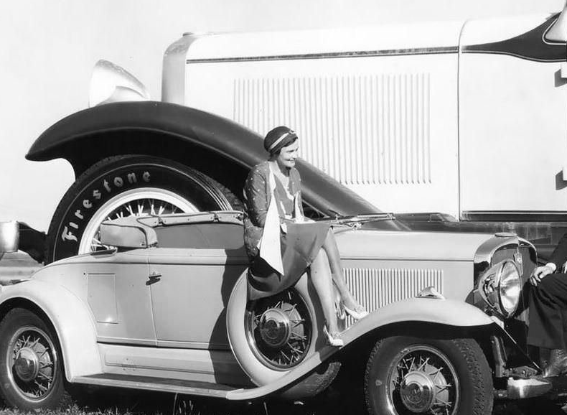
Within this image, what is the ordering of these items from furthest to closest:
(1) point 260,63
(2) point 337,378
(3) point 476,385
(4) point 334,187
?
(1) point 260,63
(4) point 334,187
(2) point 337,378
(3) point 476,385

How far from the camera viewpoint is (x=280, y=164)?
5.26m

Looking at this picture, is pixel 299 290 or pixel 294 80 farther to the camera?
pixel 294 80

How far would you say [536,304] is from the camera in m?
4.59

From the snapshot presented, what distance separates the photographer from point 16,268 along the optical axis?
15.9 m

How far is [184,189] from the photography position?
260 inches

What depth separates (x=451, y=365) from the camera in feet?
14.7

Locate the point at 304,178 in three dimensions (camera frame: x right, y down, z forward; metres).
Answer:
(0.14, -0.19, 6.28)

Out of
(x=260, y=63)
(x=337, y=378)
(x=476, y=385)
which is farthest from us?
(x=260, y=63)

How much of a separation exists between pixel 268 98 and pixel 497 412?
120 inches

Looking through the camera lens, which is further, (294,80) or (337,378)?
(294,80)

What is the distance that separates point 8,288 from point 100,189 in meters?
1.11

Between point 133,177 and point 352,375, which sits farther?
point 133,177

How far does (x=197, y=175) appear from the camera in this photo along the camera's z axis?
259 inches

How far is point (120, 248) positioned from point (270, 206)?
1.24 m

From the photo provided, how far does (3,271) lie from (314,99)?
31.7 feet

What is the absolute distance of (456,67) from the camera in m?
6.84

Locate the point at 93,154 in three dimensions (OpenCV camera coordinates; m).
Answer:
(-1.42, -0.40, 7.10)

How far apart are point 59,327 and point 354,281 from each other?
1.81m

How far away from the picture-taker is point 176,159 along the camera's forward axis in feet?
21.9

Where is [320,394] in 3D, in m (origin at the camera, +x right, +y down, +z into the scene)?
(0.23, 1.17, 5.90)

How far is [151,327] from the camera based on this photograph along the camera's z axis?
18.4 feet

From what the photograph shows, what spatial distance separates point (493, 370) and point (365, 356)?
2.27 ft
